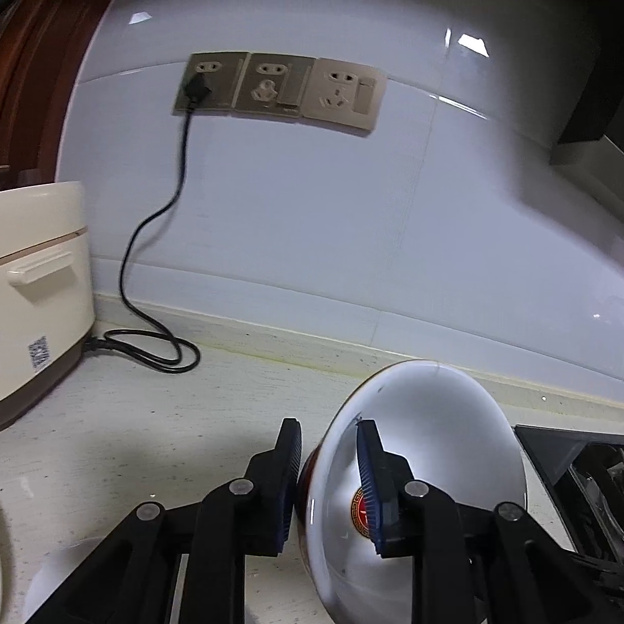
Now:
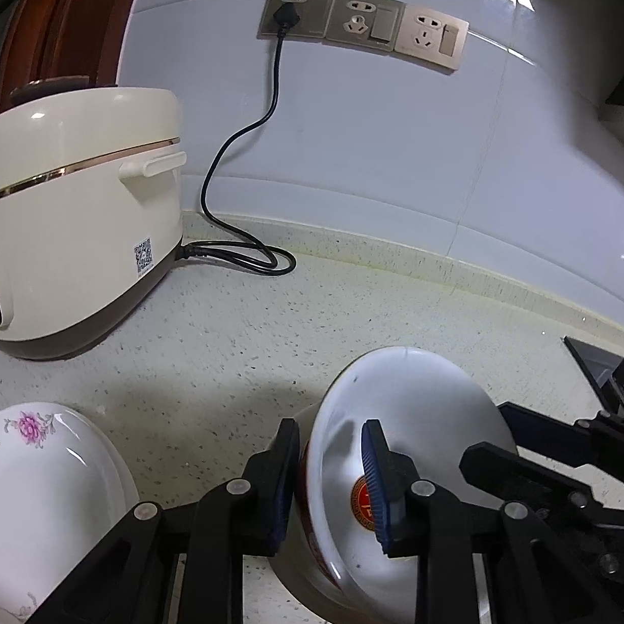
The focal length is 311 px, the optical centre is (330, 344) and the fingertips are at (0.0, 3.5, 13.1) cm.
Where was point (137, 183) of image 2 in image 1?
[22, 287]
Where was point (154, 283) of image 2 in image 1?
[58, 376]
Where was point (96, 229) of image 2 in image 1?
out of view
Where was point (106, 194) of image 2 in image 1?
out of view
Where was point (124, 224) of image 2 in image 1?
[16, 325]
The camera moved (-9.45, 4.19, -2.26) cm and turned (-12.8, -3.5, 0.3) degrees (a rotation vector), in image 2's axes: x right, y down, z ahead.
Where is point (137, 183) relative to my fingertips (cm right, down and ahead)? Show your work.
In image 1: (22, 287)
Lens distortion: too large to triangulate
Depth ≈ 18.6 cm
Right of the camera ≈ -15.2 cm
Down from the camera ≈ -12.6 cm
From the fingertips = (right, down, depth) - fingertips = (-15.2, -12.6, 18.6) - (0.0, 3.5, 13.1) = (-15.2, -16.1, 5.5) cm
Would closing now pinch that exact spot? no
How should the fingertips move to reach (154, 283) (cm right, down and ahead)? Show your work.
In image 1: (58, 376)
Lens distortion: too large to triangulate
Depth ≈ 27.1 cm
Right of the camera ≈ -17.6 cm
Down from the camera ≈ -6.0 cm
From the fingertips = (right, down, depth) - fingertips = (-17.6, -6.0, 27.1) - (0.0, 3.5, 13.1) = (-17.6, -9.5, 14.0) cm
Would closing now pinch that exact spot? no
